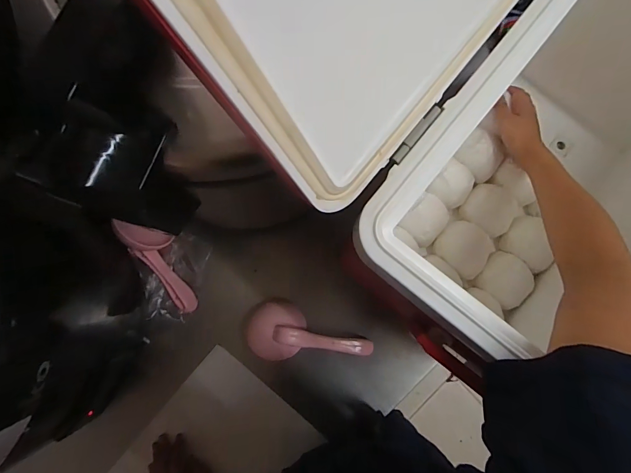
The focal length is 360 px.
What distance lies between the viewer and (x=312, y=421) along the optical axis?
0.588m

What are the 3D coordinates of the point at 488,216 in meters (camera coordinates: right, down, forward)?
(0.266, -0.031, 0.557)

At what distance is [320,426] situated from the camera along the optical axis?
1.922 feet

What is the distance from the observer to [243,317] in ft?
2.011

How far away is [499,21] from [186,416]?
63.7 centimetres

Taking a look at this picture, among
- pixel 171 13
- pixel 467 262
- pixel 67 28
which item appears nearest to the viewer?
pixel 171 13

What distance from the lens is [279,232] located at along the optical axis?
0.636m

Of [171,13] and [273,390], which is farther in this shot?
[273,390]

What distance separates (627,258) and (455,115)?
0.727ft

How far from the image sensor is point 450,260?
54.9cm

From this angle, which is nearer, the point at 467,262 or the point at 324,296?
the point at 467,262

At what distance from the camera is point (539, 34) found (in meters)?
0.310

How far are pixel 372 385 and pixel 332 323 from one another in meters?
0.121

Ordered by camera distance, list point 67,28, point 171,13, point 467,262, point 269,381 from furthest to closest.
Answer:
point 269,381
point 467,262
point 67,28
point 171,13

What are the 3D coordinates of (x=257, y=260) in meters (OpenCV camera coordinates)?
(-0.101, 0.041, 0.625)

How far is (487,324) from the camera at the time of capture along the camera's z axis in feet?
0.892

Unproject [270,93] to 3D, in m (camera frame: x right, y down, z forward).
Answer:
(-0.023, -0.073, 0.184)

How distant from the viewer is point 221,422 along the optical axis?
56.7cm

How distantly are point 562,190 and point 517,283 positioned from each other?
7.32 inches

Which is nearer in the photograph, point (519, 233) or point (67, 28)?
point (67, 28)

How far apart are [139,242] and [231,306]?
0.178 metres

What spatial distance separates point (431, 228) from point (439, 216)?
2.1 cm

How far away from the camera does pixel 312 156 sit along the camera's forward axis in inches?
8.86
